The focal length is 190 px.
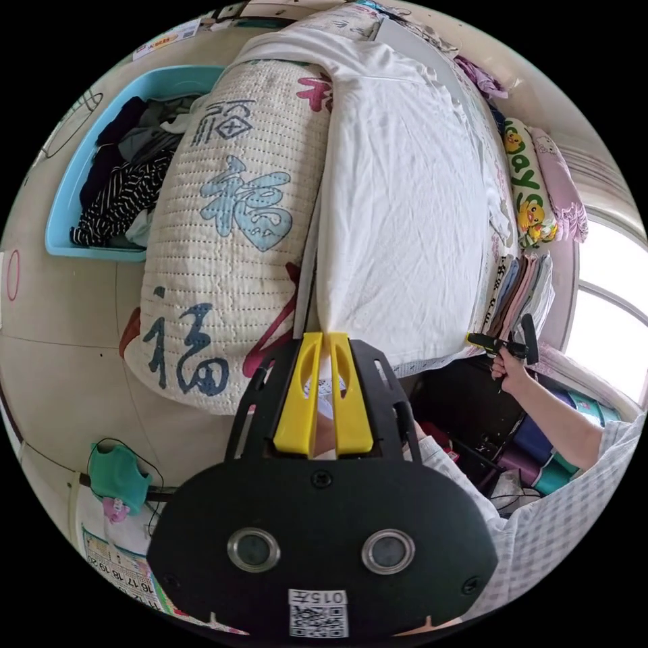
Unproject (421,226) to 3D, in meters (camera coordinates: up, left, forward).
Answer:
(0.135, -0.121, 0.205)

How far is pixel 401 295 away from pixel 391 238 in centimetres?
6.8

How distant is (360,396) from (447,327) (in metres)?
0.311

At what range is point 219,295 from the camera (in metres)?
0.128

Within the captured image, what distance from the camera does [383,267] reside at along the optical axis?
0.189 meters

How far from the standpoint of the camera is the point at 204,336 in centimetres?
12.9

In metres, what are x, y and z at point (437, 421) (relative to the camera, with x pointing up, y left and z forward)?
(-0.583, -0.712, 1.021)

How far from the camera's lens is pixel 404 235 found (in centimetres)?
19.3

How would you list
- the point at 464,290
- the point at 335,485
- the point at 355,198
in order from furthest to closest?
the point at 464,290, the point at 355,198, the point at 335,485

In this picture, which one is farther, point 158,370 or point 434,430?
point 434,430

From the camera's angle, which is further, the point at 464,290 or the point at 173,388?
the point at 464,290

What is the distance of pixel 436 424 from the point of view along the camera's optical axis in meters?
1.013

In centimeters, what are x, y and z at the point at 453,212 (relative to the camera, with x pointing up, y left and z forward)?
(19.9, -21.2, 23.9)

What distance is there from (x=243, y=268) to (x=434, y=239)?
0.250m

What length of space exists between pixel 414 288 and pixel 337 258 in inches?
5.09

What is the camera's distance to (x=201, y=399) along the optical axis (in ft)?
0.474

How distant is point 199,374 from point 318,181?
0.200 meters

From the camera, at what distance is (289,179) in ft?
0.419

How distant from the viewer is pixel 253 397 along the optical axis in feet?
0.253

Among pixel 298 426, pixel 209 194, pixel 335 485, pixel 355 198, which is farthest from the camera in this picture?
pixel 355 198

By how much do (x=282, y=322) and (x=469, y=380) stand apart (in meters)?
1.250

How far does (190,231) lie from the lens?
0.107 metres

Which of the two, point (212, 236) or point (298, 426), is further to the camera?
point (212, 236)
